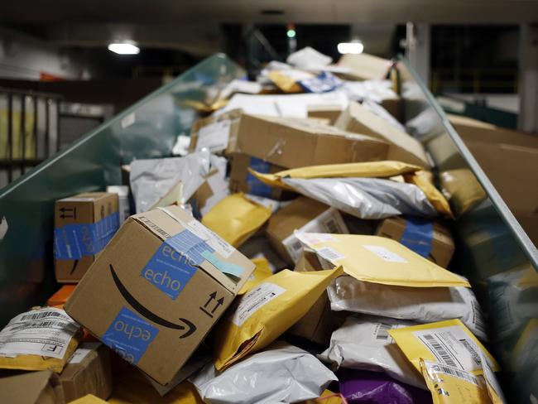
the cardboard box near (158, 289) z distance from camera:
42.2 inches
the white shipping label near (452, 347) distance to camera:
43.0 inches
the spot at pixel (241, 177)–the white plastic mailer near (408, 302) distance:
25.3 inches
